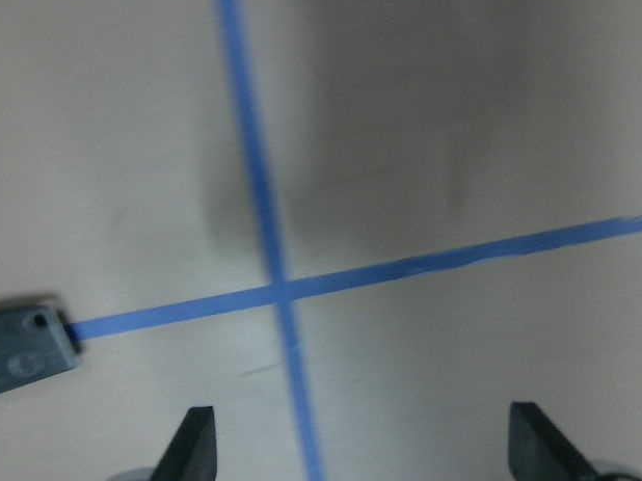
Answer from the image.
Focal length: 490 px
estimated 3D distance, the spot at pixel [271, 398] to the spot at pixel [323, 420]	0.033 meters.
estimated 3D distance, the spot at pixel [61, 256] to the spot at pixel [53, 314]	0.031 meters.
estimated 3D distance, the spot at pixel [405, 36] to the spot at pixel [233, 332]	0.169 meters.
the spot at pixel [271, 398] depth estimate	0.272 meters.
